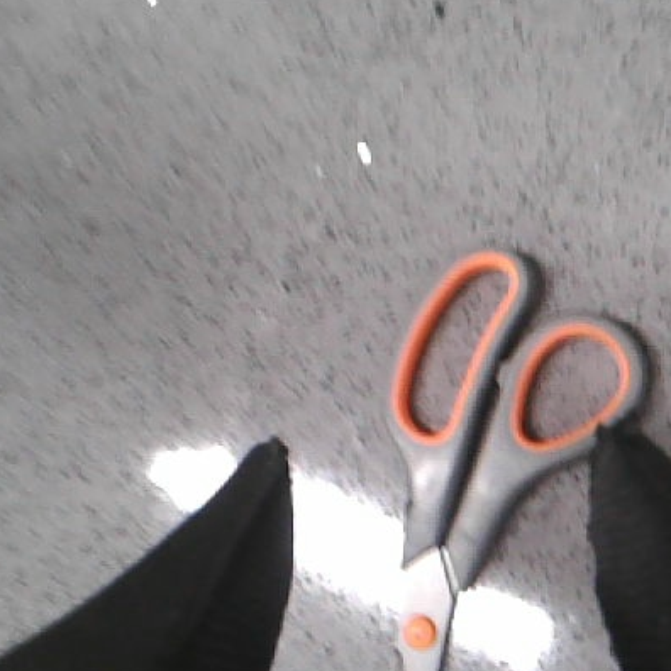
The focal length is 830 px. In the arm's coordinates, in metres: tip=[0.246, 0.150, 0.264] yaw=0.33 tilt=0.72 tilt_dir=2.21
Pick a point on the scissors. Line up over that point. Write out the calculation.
Scissors: at (471, 466)
Going straight down, the gripper lands at: (577, 518)
Gap right in the picture ≈ -0.030 m
Gap up in the picture ≈ 0.017 m
Picture right, in the arm's axes = (cos(yaw), sin(yaw)) = (cos(0.33), sin(0.33)) = (0.946, 0.324)
Picture up, in the arm's axes = (-sin(yaw), cos(yaw)) = (-0.324, 0.946)
Move = gap right × picture right + gap up × picture up = -0.030 × (0.946, 0.324) + 0.017 × (-0.324, 0.946) = (-0.034, 0.006) m
Target = tip + move = (0.246, 0.150) + (-0.034, 0.006) = (0.212, 0.156) m
Distance to move = √((-0.034)² + 0.006²) = 0.035 m
Lined up before the move (within 0.02 m)? 0.035 ≥ 0.02, so no
